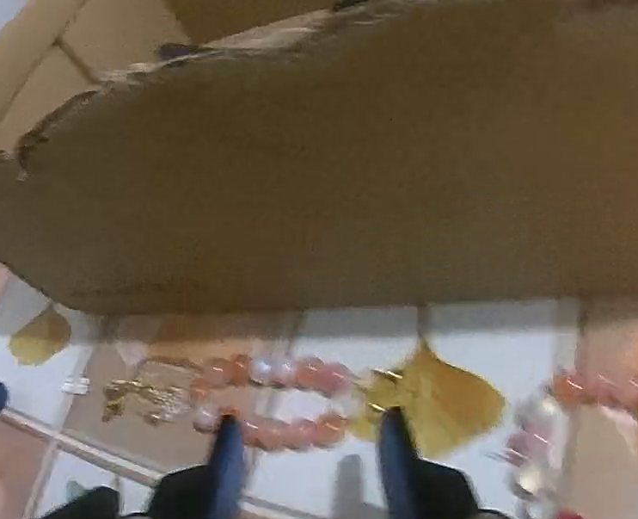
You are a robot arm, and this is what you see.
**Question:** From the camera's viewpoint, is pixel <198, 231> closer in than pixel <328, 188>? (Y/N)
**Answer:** N

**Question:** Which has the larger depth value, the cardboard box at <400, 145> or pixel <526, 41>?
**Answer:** the cardboard box at <400, 145>

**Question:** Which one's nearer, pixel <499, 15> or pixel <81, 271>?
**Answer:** pixel <499, 15>

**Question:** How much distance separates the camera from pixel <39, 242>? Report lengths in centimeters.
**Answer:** 16 cm

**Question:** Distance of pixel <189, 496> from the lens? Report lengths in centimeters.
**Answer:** 9 cm

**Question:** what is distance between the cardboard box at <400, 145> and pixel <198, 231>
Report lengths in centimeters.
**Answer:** 6 cm

